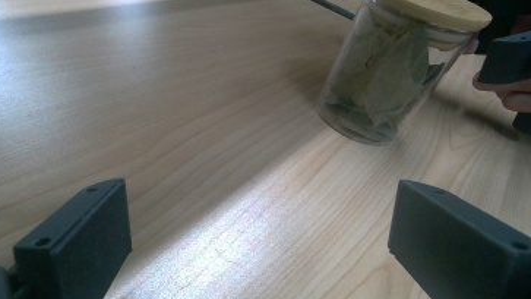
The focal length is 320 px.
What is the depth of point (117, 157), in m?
0.16
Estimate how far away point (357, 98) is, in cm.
20.1
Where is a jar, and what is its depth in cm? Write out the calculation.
Location: (379, 79)
Edges: (354, 23), (431, 88)
Size in the image = √((431 − 354)² + (88 − 23)²) = 101 px
Actual size ≈ 6.1 cm
Distance from the camera = focal length × actual size ÷ size in the image = 320 × 6.1 ÷ 101 = 19.3 cm
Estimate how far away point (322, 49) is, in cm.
31.0
